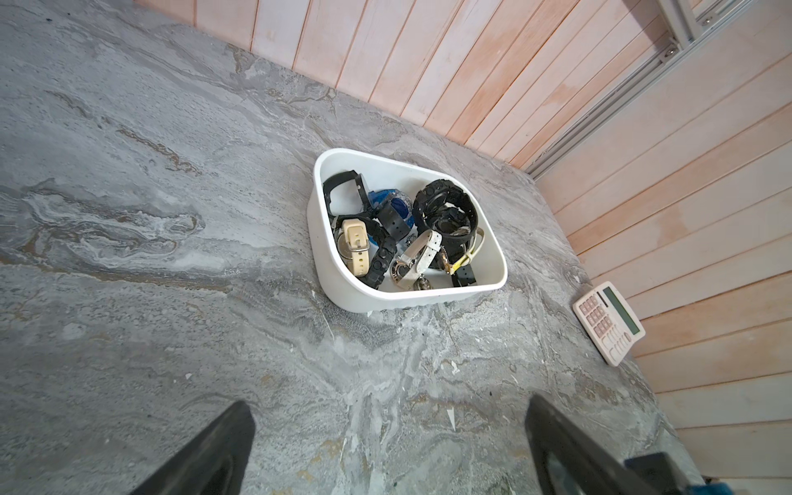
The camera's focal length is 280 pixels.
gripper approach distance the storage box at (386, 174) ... 27.2 cm.
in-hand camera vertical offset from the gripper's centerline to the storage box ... Up 1.7 cm.
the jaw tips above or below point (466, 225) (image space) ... Below.
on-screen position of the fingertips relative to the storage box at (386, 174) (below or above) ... Below.
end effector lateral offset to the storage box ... Left 0.3 cm.
